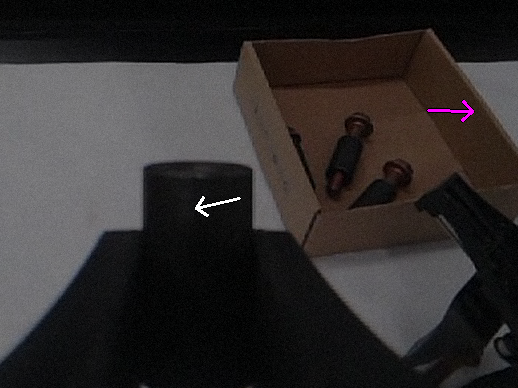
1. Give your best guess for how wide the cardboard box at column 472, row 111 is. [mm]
158 mm
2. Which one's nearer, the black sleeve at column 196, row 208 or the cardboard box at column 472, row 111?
The black sleeve
